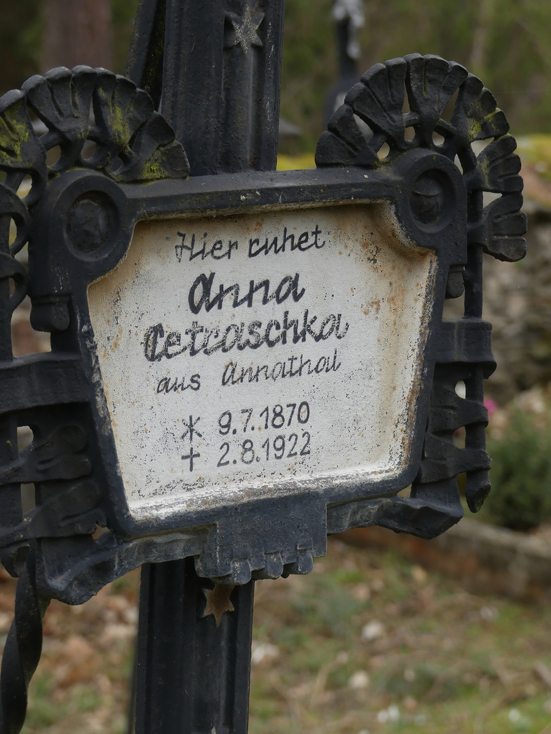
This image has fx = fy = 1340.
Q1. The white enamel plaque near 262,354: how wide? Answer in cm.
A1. 27.4 cm

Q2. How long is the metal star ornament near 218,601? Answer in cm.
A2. 3.6 cm

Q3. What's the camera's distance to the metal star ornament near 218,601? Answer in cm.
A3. 112.5 cm

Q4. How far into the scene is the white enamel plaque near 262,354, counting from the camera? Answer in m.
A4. 1.066 m

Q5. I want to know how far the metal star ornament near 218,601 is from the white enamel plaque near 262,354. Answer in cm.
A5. 21.9 cm

